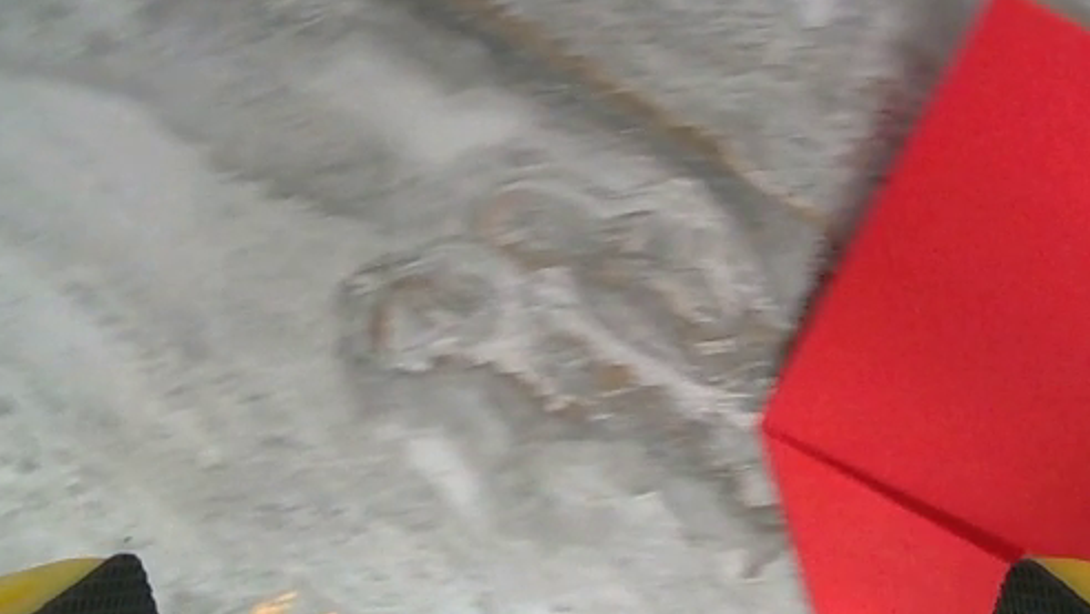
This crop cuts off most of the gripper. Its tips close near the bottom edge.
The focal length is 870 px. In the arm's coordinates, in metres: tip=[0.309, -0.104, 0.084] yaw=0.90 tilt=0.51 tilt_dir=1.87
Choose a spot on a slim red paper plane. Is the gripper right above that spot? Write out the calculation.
Slim red paper plane: pixel (1020, 377)
Spot straight below the gripper: (458, 462)
Offset right in the picture ≈ 0.112 m
Offset up in the picture ≈ 0.012 m
Picture right, in the arm's axes = (cos(yaw), sin(yaw)) = (cos(0.90), sin(0.90)) = (0.622, 0.783)
Picture up, in the arm's axes = (-sin(yaw), cos(yaw)) = (-0.783, 0.622)
Move = offset right · picture right + offset up · picture up = 0.112 · (0.622, 0.783) + 0.012 · (-0.783, 0.622) = (0.060, 0.095) m
New position = tip + move = (0.309, -0.104) + (0.060, 0.095) = (0.369, -0.009) m
Distance to move = √(0.060² + 0.095²) = 0.112 m
Lined up (within 0.02 m)? 0.112 ≥ 0.02, so no
